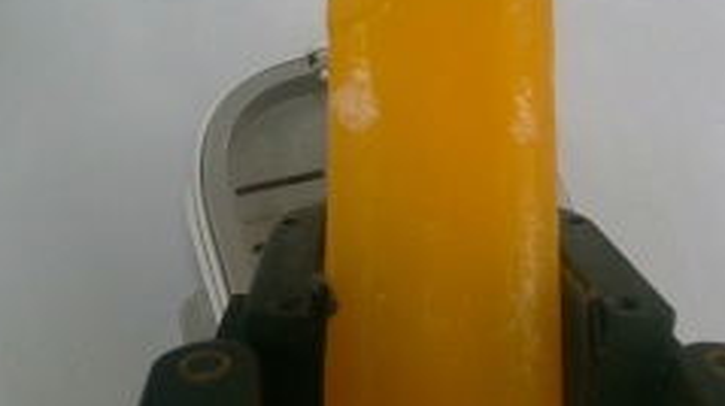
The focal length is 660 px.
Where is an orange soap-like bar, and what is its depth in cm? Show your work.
Location: (441, 246)
Edge pixels: (329, 234), (556, 234)
Size in pixels = 556 - 329 = 227 px
Physical size ≈ 2.9 cm
Distance = focal length * physical size / size in pixels = 660 * 2.9 / 227 = 8.4 cm
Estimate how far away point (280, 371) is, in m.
0.08
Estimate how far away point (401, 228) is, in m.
0.08
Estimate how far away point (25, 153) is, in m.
0.22
